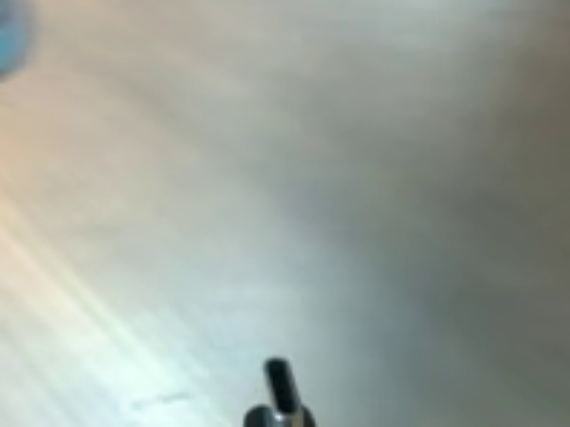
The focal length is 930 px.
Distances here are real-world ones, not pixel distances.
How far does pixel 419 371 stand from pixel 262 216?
53mm

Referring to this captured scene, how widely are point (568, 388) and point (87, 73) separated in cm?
15.5

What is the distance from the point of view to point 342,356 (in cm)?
20.0

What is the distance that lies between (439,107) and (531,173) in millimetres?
24

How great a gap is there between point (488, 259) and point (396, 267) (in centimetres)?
2.1

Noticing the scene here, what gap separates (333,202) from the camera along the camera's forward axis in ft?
0.663

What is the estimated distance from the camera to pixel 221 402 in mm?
224

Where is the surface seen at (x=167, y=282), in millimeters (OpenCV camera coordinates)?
(-30, 18, 236)

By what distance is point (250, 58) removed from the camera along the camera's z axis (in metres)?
0.218

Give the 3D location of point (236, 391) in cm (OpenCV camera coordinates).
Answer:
(-1.2, 4.3, 22.0)

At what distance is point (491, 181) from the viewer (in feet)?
0.583

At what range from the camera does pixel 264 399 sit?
215 mm

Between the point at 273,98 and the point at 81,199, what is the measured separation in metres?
0.074

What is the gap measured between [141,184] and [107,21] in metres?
0.045

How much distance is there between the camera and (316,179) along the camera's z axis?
205mm

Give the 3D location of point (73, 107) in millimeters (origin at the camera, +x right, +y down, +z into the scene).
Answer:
(-58, -29, 261)

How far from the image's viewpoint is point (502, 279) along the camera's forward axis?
17.5 cm

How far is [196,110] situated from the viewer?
0.229 meters
